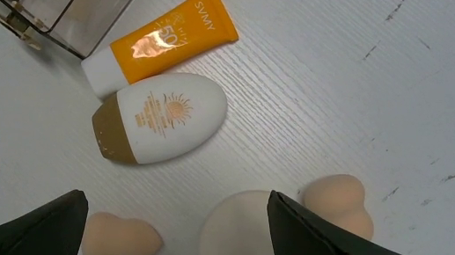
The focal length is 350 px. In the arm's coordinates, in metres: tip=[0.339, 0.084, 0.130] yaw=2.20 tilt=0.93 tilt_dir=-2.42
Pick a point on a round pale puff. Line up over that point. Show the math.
Round pale puff: pixel (248, 249)
Going straight down, the gripper lands at: (200, 189)
Gap right in the image ≈ 0.036 m
Gap up in the image ≈ -0.045 m
Image right, in the arm's axes = (cos(yaw), sin(yaw)) = (cos(2.20), sin(2.20)) = (-0.589, 0.808)
Image up, in the arm's axes = (-sin(yaw), cos(yaw)) = (-0.808, -0.589)
Move = gap right × image right + gap up × image up = 0.036 × (-0.589, 0.808) + (-0.045) × (-0.808, -0.589) = (0.015, 0.056) m
Goal = tip + move = (0.339, 0.084) + (0.015, 0.056) = (0.354, 0.140) m
Distance to move = √(0.015² + 0.056²) = 0.058 m
Lined up before moving (within 0.02 m)? 0.058 ≥ 0.02, so no
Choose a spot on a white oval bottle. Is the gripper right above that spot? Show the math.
White oval bottle: pixel (165, 117)
Going straight down, the gripper lands at: (200, 189)
Gap right in the image ≈ -0.025 m
Gap up in the image ≈ 0.051 m
Image right, in the arm's axes = (cos(yaw), sin(yaw)) = (cos(2.20), sin(2.20)) = (-0.589, 0.808)
Image up, in the arm's axes = (-sin(yaw), cos(yaw)) = (-0.808, -0.589)
Move = gap right × image right + gap up × image up = -0.025 × (-0.589, 0.808) + 0.051 × (-0.808, -0.589) = (-0.026, -0.050) m
Goal = tip + move = (0.339, 0.084) + (-0.026, -0.050) = (0.313, 0.034) m
Distance to move = √((-0.026)² + (-0.050)²) = 0.056 m
Lined up (within 0.02 m)? 0.056 ≥ 0.02, so no
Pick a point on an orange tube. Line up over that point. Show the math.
Orange tube: pixel (160, 42)
Going straight down, the gripper lands at: (200, 189)
Gap right in the image ≈ -0.029 m
Gap up in the image ≈ 0.108 m
Image right, in the arm's axes = (cos(yaw), sin(yaw)) = (cos(2.20), sin(2.20)) = (-0.589, 0.808)
Image up, in the arm's axes = (-sin(yaw), cos(yaw)) = (-0.808, -0.589)
Move = gap right × image right + gap up × image up = -0.029 × (-0.589, 0.808) + 0.108 × (-0.808, -0.589) = (-0.070, -0.087) m
Goal = tip + move = (0.339, 0.084) + (-0.070, -0.087) = (0.269, -0.003) m
Distance to move = √((-0.070)² + (-0.087)²) = 0.112 m
Lined up before moving (within 0.02 m)? 0.112 ≥ 0.02, so no
